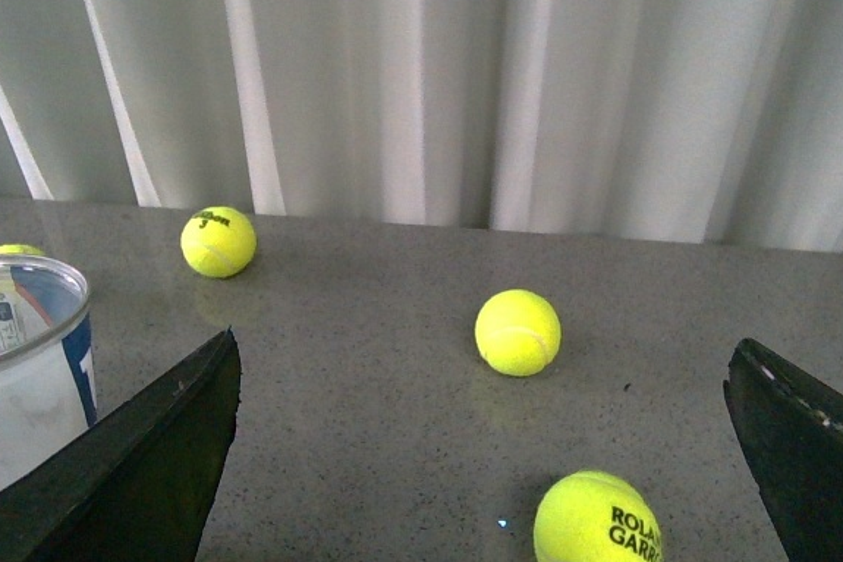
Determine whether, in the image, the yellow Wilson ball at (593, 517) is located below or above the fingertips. below
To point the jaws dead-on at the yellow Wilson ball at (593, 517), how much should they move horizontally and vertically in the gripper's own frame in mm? right 77 and down 211
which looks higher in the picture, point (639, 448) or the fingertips the fingertips
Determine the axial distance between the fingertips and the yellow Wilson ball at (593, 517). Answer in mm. 105
